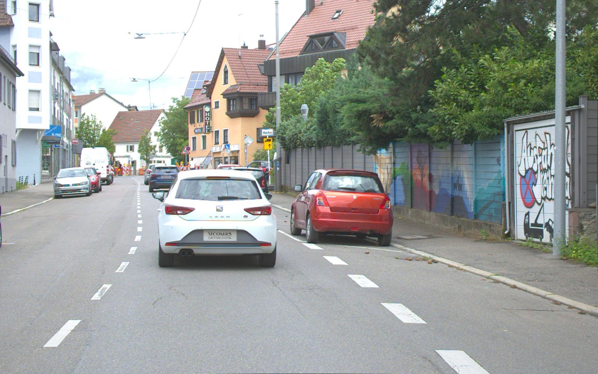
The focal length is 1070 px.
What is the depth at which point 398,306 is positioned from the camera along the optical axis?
1199 centimetres

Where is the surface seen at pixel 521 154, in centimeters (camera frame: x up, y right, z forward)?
(55, 436, 2078)

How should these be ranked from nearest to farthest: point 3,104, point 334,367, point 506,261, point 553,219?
point 334,367 → point 506,261 → point 553,219 → point 3,104

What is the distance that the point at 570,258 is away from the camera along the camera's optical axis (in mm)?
17388

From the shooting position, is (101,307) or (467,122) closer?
(101,307)

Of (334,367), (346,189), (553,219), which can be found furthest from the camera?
(346,189)

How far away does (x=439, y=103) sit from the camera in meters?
24.9

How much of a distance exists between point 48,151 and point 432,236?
184 ft

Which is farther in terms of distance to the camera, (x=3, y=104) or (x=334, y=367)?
(x=3, y=104)

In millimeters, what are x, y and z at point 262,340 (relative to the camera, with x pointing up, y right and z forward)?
(-1379, -305, 9398)

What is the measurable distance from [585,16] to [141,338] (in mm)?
13999

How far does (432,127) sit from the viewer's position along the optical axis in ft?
77.4

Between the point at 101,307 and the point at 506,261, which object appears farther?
the point at 506,261

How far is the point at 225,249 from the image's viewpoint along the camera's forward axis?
14617 millimetres

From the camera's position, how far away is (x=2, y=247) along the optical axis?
66.2 feet

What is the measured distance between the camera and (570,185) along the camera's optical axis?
1757cm

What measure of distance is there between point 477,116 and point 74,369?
14.8 metres

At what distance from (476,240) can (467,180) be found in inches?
120

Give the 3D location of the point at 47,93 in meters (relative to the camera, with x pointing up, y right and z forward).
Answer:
(6.20, -17.34, 74.21)

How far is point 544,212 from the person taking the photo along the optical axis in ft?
65.3

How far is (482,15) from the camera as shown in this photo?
24.6 meters

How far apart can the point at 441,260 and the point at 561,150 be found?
10.2 feet

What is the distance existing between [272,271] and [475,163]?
9662mm
